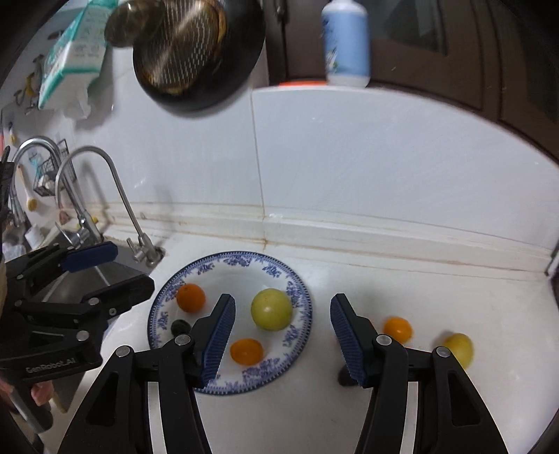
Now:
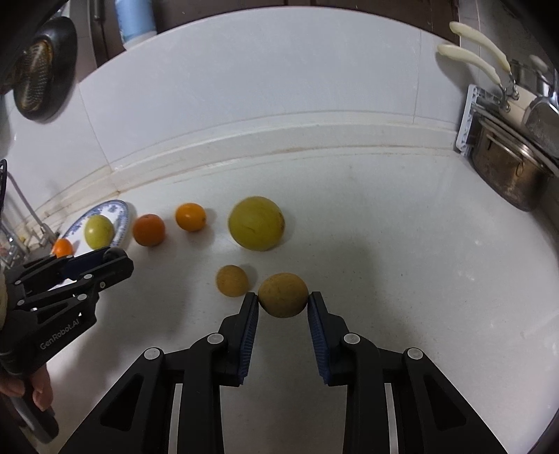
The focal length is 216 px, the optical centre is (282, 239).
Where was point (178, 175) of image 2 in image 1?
[351, 255]
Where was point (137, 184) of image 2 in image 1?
[295, 243]
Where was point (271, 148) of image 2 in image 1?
[441, 257]
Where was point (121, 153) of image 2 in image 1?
[288, 203]
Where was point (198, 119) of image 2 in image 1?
[394, 208]
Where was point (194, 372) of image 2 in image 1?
on the gripper
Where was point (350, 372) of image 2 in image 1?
on the gripper
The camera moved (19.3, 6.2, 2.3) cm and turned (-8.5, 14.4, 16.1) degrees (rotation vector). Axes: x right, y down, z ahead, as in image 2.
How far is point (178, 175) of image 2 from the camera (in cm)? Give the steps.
In image 1: (351, 255)
Lens distortion: too large to triangulate
Estimated depth ≈ 31.6 cm
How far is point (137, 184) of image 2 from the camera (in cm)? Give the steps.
In image 1: (295, 243)
Lens distortion: too large to triangulate
Estimated depth ≈ 31.7 cm
